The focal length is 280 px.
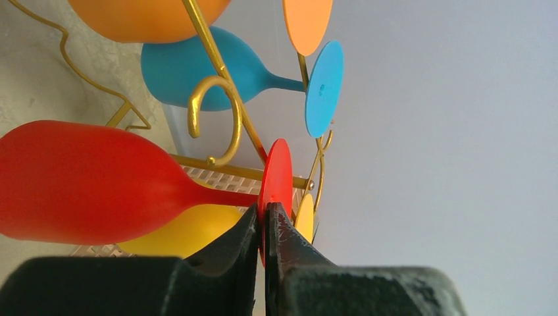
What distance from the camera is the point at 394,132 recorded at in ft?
1.348

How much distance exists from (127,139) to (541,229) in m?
0.547

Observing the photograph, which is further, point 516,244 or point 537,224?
point 516,244

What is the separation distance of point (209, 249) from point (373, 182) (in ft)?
1.392

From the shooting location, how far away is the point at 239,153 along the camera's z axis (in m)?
0.543

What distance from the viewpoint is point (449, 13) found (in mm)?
317

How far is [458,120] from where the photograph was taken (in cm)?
37.2

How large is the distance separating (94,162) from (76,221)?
1.27 inches

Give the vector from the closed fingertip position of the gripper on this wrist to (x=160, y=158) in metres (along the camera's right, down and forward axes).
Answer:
(-0.063, -0.026, 0.013)

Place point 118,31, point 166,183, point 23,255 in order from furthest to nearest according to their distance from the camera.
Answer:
point 23,255
point 118,31
point 166,183

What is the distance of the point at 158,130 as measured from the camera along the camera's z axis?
51.8 centimetres

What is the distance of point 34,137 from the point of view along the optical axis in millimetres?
156

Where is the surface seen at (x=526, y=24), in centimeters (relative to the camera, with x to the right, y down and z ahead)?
(26.2, -14.7, 30.1)

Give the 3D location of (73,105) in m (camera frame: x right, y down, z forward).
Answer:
(-0.278, -0.074, 0.371)

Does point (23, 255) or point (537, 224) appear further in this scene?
point (537, 224)

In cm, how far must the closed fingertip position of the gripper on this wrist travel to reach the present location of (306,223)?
11.1

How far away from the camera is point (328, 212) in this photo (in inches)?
21.50

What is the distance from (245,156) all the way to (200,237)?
316 millimetres

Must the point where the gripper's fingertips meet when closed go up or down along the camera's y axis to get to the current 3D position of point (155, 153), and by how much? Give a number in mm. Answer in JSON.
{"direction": "up", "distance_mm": 29}

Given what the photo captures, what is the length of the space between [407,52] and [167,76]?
0.284m

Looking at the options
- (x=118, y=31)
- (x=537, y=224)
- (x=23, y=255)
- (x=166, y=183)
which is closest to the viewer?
(x=166, y=183)

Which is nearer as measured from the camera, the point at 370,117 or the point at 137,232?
the point at 137,232

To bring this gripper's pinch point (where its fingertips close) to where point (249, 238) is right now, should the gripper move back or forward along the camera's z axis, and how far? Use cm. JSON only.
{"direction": "back", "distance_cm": 5.1}

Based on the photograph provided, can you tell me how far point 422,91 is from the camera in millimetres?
368

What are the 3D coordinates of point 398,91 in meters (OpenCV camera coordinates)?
(0.155, -0.093, 0.378)

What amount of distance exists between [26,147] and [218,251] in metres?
0.142

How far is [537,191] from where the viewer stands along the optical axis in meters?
0.387
